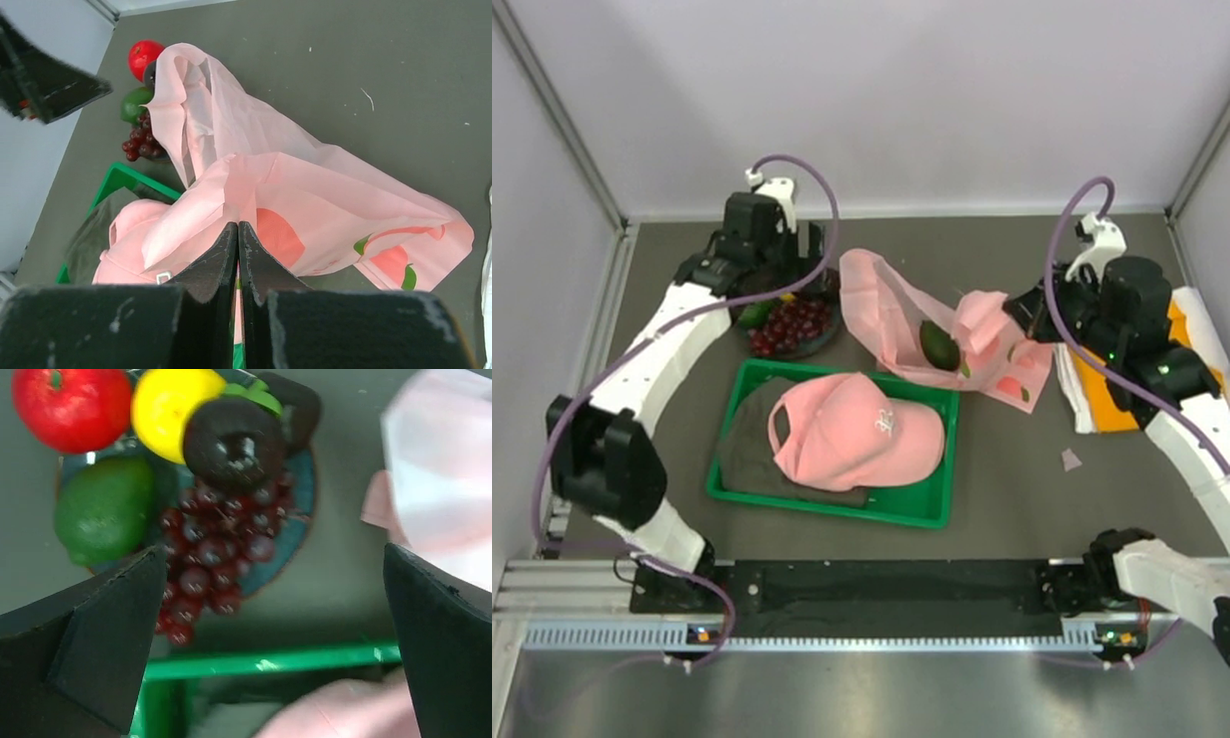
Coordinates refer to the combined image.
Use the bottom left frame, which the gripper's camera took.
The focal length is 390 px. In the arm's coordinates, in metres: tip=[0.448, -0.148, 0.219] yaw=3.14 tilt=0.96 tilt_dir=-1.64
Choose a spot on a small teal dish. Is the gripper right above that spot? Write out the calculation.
Small teal dish: at (303, 494)
Where the gripper would land: (258, 547)
Offset right in the image ≈ 0.040 m
Offset up in the image ≈ 0.044 m
Image right, in the arm's axes = (cos(yaw), sin(yaw)) = (cos(3.14), sin(3.14)) = (-1.000, 0.002)
Image up, in the arm's axes = (-sin(yaw), cos(yaw)) = (-0.002, -1.000)
Move = offset right × image right + offset up × image up = 0.040 × (-1.000, 0.002) + 0.044 × (-0.002, -1.000) = (-0.040, -0.044) m
Target = tip + move = (0.448, -0.148) + (-0.040, -0.044) = (0.408, -0.192) m
Length of the move = √((-0.040)² + (-0.044)²) = 0.059 m
Lined up (within 0.02 m)? 0.059 ≥ 0.02, so no
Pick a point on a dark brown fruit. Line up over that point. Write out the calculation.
Dark brown fruit: at (236, 442)
Where the gripper would land: (258, 547)
Offset right in the image ≈ -0.016 m
Offset up in the image ≈ 0.062 m
Image right, in the arm's axes = (cos(yaw), sin(yaw)) = (cos(3.14), sin(3.14)) = (-1.000, 0.002)
Image up, in the arm's axes = (-sin(yaw), cos(yaw)) = (-0.002, -1.000)
Move = offset right × image right + offset up × image up = -0.016 × (-1.000, 0.002) + 0.062 × (-0.002, -1.000) = (0.016, -0.062) m
Target = tip + move = (0.448, -0.148) + (0.016, -0.062) = (0.464, -0.210) m
Length of the move = √(0.016² + (-0.062)²) = 0.064 m
Lined up to begin with (within 0.02 m)? 0.064 ≥ 0.02, so no
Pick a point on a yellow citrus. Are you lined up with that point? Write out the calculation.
Yellow citrus: at (174, 405)
Where the gripper would land: (258, 547)
Offset right in the image ≈ -0.058 m
Offset up in the image ≈ 0.098 m
Image right, in the arm's axes = (cos(yaw), sin(yaw)) = (cos(3.14), sin(3.14)) = (-1.000, 0.002)
Image up, in the arm's axes = (-sin(yaw), cos(yaw)) = (-0.002, -1.000)
Move = offset right × image right + offset up × image up = -0.058 × (-1.000, 0.002) + 0.098 × (-0.002, -1.000) = (0.058, -0.098) m
Target = tip + move = (0.448, -0.148) + (0.058, -0.098) = (0.506, -0.246) m
Length of the move = √(0.058² + (-0.098)²) = 0.114 m
Lined up (within 0.02 m)? 0.114 ≥ 0.02, so no
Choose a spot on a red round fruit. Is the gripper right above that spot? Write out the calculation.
Red round fruit: at (72, 394)
Where the gripper would land: (258, 547)
Offset right in the image ≈ -0.122 m
Offset up in the image ≈ 0.101 m
Image right, in the arm's axes = (cos(yaw), sin(yaw)) = (cos(3.14), sin(3.14)) = (-1.000, 0.002)
Image up, in the arm's axes = (-sin(yaw), cos(yaw)) = (-0.002, -1.000)
Move = offset right × image right + offset up × image up = -0.122 × (-1.000, 0.002) + 0.101 × (-0.002, -1.000) = (0.122, -0.101) m
Target = tip + move = (0.448, -0.148) + (0.122, -0.101) = (0.570, -0.249) m
Length of the move = √(0.122² + (-0.101)²) = 0.158 m
Lined up (within 0.02 m)? 0.158 ≥ 0.02, so no
